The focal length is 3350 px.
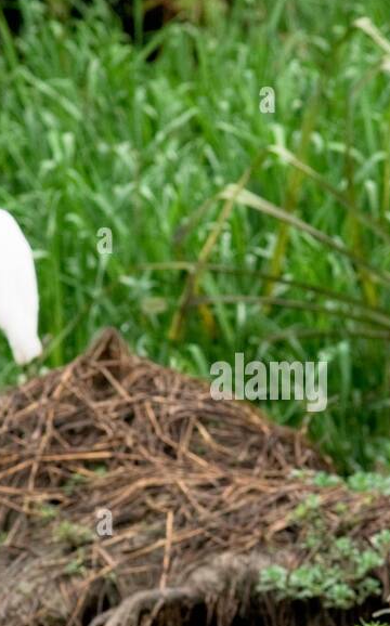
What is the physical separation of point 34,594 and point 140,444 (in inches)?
38.2

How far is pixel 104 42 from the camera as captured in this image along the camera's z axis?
1521cm

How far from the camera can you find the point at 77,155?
13.6m

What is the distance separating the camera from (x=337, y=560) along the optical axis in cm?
919

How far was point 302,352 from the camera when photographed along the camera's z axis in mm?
11989

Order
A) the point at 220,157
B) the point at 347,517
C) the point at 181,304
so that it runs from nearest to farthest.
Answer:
the point at 347,517
the point at 181,304
the point at 220,157

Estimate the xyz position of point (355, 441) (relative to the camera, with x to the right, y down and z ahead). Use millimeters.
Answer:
(564, 450, 11724)

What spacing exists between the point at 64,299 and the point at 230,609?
3.49m

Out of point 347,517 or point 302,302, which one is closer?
point 347,517

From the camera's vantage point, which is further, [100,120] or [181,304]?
[100,120]

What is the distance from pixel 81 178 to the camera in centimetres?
1315

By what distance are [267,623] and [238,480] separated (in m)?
0.85

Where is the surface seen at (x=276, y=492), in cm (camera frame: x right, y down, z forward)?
(24, 53, 990)

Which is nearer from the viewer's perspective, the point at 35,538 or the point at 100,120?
the point at 35,538

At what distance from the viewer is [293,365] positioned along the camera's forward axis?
38.2 ft

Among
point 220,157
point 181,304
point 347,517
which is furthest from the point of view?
point 220,157

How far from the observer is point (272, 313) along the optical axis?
40.1 feet

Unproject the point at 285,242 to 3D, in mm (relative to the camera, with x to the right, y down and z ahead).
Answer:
(300, -235, 11121)

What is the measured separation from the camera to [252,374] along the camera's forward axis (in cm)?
1158

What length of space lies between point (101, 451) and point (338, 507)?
1.35m

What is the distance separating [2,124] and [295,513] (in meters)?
4.89

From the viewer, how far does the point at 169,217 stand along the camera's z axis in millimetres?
12565

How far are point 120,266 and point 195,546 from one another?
2.60 m
